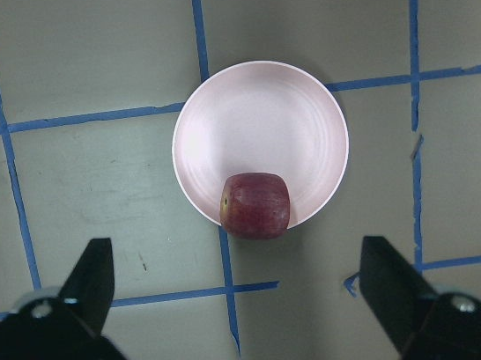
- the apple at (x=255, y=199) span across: 2.8 inches
